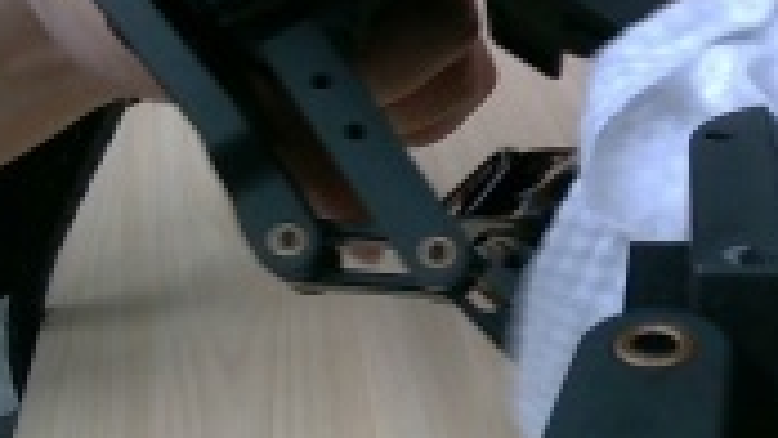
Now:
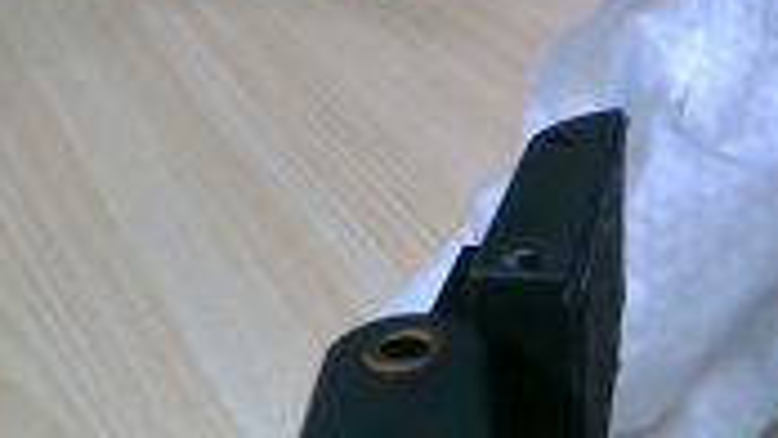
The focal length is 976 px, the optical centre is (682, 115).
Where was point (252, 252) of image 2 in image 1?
out of view
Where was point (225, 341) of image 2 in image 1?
out of view
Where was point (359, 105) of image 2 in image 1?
out of view
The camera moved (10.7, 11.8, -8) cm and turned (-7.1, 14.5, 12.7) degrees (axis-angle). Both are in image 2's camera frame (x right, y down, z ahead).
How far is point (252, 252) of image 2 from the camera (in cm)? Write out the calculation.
Same point in image 1: out of view, so can't triangulate
Estimated depth ≈ 20.5 cm
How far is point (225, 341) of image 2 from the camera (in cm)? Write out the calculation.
Same point in image 1: out of view, so can't triangulate
Estimated depth ≈ 19.1 cm
